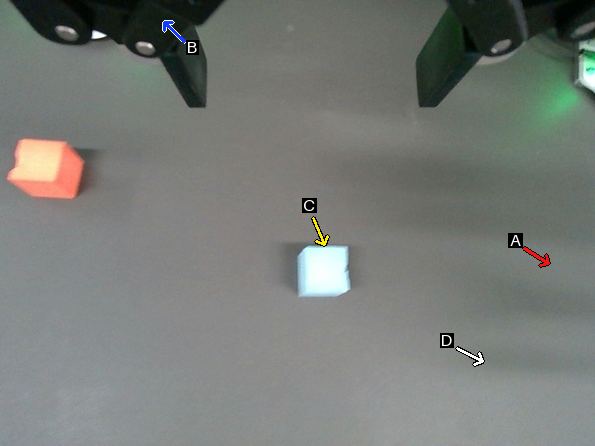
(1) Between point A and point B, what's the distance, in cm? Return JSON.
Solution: {"estimate_cm": 68.1}
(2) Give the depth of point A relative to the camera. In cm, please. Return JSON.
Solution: {"estimate_cm": 58.7}
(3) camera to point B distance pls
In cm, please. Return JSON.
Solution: {"estimate_cm": 9.4}
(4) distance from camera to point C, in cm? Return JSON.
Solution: {"estimate_cm": 55.9}
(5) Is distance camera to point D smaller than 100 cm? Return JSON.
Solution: {"estimate": true}
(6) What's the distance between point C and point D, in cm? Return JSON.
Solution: {"estimate_cm": 29.1}
